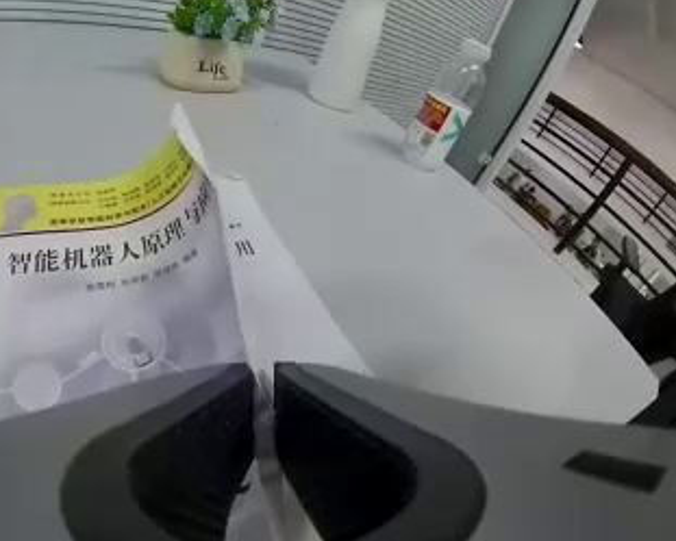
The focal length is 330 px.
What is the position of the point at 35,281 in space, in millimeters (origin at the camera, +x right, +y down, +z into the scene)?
(-155, 14, 129)

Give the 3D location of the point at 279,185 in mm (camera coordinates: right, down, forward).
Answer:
(-53, -78, 295)

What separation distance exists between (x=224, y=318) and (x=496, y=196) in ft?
9.099

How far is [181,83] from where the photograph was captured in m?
0.364

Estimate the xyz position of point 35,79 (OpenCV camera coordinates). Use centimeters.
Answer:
(-37.0, -22.6, 25.0)

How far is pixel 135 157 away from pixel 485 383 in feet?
1.078

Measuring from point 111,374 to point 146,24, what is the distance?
2.684 feet

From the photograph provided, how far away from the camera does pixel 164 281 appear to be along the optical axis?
0.553ft

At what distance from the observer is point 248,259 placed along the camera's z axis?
0.206m

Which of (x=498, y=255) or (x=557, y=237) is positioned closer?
(x=498, y=255)

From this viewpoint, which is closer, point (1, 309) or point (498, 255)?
point (1, 309)

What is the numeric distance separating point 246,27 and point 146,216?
0.346m

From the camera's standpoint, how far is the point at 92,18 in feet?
1.481

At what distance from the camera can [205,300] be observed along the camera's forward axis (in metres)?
0.174

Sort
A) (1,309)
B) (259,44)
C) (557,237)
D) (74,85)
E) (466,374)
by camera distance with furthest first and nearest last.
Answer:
(557,237)
(259,44)
(74,85)
(466,374)
(1,309)

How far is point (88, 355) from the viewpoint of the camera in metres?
0.126

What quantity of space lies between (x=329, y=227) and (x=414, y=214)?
0.403ft

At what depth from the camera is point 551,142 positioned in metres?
2.587

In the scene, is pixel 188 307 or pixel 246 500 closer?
pixel 246 500

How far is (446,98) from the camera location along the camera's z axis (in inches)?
16.07

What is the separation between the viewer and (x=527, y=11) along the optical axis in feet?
5.521

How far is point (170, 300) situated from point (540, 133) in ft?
10.783

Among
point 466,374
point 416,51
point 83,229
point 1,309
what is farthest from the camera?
point 416,51
